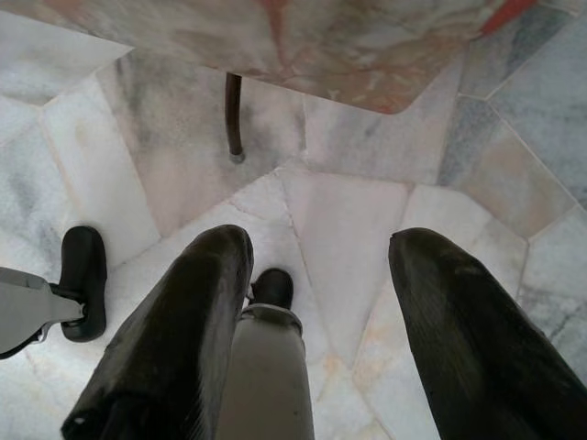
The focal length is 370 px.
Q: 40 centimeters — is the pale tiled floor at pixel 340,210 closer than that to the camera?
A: No.
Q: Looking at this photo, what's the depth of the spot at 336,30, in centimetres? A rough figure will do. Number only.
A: 27
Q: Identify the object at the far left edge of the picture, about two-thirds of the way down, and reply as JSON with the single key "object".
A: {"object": "grey leg with a black rounded foot"}
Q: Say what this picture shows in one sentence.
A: It shows a downward view past two dark gripper fingers to a pale stone-tiled floor, with grey, black-footed legs at the lower left and a marbled surface along the top.
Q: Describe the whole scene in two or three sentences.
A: The camera looks down at a floor of pale, irregularly shaped stone tiles in white, grey and pinkish tones. Two dark gripper fingers reach up from the bottom, with grey legs ending in black feet near the left one. Across the top is the edge of a marbled surface with reddish streaks, and a thin dark rod shows below it.
